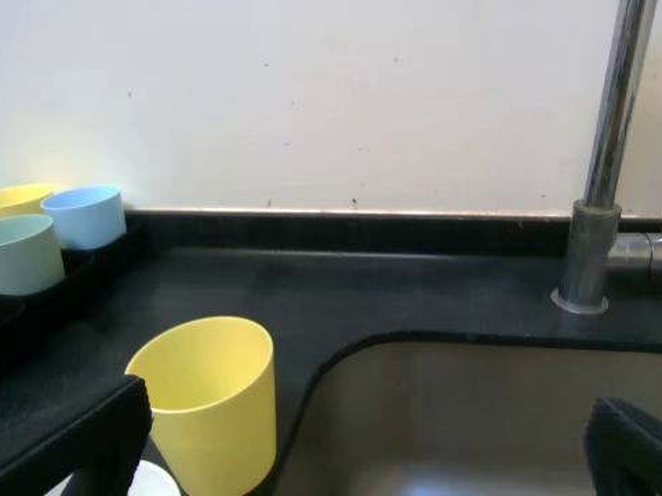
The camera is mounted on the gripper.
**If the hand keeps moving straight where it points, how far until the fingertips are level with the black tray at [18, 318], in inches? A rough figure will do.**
The black tray at [18, 318]: 9 in.

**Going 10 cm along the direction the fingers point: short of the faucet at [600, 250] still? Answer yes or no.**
Yes.

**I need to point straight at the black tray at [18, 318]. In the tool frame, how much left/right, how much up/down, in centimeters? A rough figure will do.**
Shift 29 cm to the left and 14 cm down.

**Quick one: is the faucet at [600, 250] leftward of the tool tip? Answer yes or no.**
No.

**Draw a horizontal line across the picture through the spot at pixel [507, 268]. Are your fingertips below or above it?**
The fingertips appear below the spot at pixel [507, 268] in the picture.

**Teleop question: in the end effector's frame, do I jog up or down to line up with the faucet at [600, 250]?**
In the gripper frame, the vertical direction toward the faucet at [600, 250] is down.

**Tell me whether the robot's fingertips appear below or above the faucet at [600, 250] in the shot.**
In the shot, the robot's fingertips are below the faucet at [600, 250].

